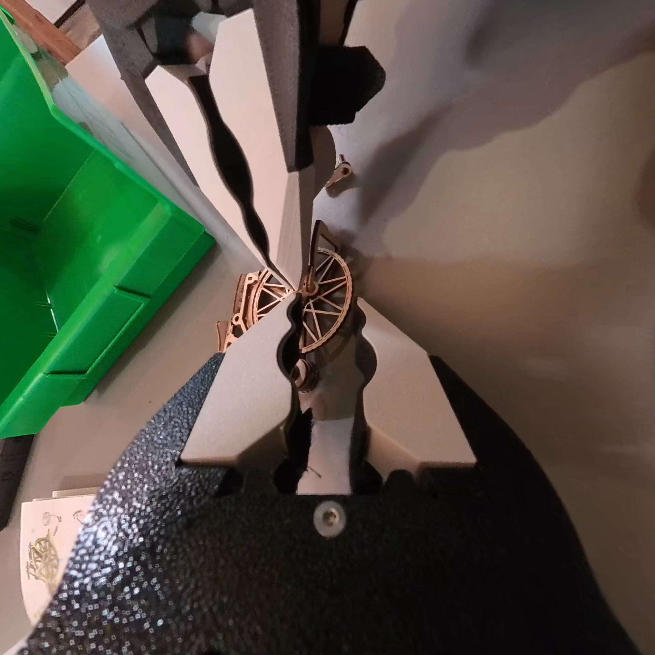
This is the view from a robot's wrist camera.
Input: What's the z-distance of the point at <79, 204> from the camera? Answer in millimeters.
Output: approx. 312mm
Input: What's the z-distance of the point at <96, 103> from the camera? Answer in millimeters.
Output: approx. 256mm
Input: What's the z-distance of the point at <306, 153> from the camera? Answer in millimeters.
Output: approx. 100mm
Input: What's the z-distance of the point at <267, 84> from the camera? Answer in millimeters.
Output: approx. 85mm
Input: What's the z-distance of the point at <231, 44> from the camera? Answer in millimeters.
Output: approx. 83mm
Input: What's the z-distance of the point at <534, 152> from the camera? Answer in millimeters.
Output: approx. 135mm
